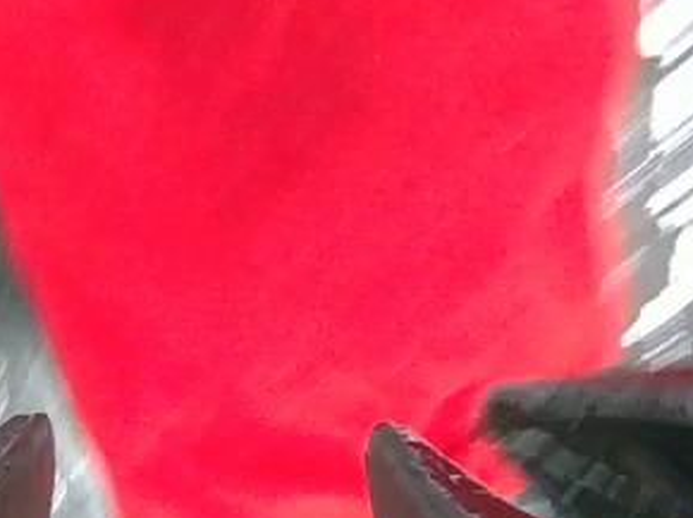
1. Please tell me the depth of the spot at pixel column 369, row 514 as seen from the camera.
I'd say 287mm.
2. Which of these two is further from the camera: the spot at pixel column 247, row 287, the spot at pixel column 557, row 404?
The spot at pixel column 247, row 287 sits farther back.
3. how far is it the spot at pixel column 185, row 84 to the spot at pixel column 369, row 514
Around 141mm.
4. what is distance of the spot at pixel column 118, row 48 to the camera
Approximately 259mm.
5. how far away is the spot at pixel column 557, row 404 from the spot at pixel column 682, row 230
Close to 225mm.
